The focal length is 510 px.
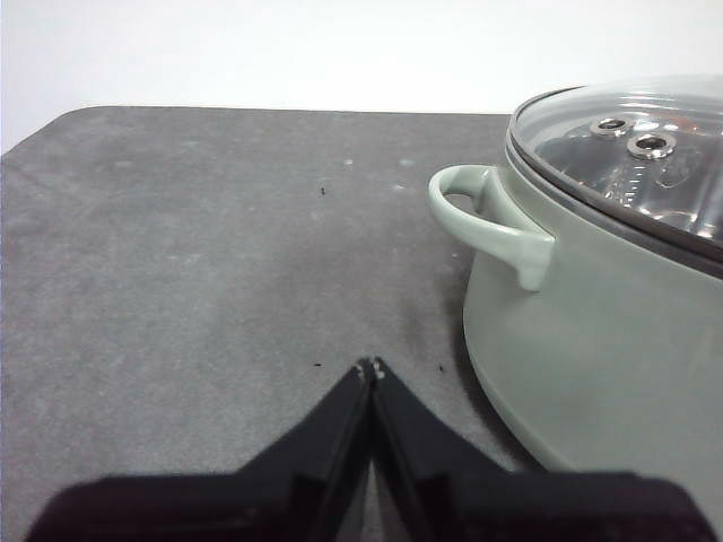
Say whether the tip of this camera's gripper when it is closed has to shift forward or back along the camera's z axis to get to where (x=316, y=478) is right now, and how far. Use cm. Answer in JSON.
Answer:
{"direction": "back", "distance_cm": 6.0}

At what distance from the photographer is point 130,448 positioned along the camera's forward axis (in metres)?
0.249

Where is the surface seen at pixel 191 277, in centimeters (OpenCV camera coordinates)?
(-12.9, 0.4, 37.2)

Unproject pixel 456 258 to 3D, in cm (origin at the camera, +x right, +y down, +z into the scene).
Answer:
(6.8, -1.1, 40.3)

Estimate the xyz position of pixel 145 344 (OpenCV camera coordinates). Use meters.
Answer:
(-0.136, 0.044, 0.311)

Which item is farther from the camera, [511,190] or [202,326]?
[202,326]

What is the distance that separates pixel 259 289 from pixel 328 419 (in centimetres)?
27.5

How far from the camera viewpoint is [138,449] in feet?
0.816

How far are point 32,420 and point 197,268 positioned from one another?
15.0 centimetres

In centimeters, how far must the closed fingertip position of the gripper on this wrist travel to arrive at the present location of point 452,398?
16.1

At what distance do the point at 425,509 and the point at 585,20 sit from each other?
783 mm

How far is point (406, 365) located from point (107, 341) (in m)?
0.181

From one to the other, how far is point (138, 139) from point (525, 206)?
1.784 feet

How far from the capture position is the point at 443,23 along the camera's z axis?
0.686 m

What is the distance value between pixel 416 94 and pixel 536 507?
2.430 ft

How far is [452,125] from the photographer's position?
0.673 m

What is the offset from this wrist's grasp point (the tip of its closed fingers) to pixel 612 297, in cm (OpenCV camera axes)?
(8.3, -1.8, 4.2)

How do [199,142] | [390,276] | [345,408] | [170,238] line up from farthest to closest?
[199,142] > [170,238] > [390,276] > [345,408]

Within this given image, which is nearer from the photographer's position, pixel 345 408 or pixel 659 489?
pixel 659 489

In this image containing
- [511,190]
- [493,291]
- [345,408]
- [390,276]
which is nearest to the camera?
[345,408]

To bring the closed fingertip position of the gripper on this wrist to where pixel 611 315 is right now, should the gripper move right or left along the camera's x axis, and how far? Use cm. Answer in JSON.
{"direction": "right", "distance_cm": 8.3}

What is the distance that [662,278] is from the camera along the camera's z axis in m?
0.160

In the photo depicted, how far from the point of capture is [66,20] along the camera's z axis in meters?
0.648

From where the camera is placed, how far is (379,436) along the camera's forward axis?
0.105 meters

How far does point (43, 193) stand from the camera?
0.480m

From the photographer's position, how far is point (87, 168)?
53.0cm

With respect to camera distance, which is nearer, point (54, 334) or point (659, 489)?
point (659, 489)
